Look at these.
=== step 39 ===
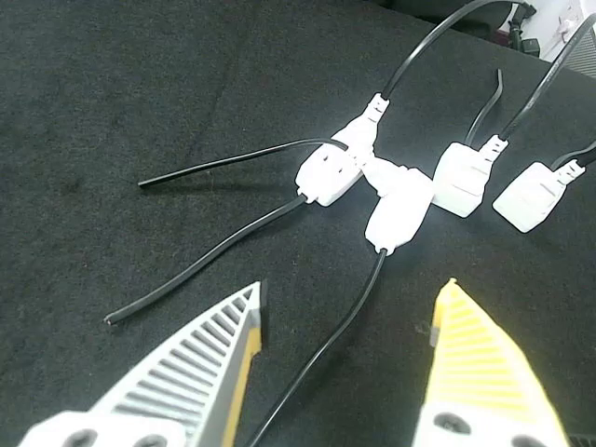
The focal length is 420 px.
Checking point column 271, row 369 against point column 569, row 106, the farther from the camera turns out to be point column 569, row 106.
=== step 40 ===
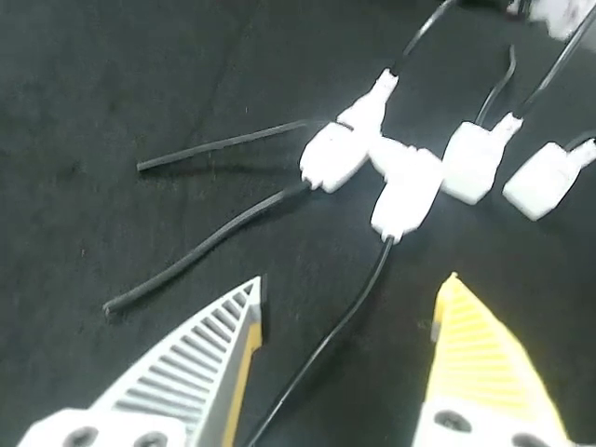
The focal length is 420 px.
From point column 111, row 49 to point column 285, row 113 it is 12 cm.
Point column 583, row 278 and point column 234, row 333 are 26 cm apart.
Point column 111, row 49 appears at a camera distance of 27 cm.
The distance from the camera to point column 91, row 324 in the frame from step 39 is 20 cm.
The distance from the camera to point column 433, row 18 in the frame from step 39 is 43 cm.
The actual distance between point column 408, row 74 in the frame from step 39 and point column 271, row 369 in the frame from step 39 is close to 25 cm.
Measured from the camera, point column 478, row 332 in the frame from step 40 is 10 cm away.
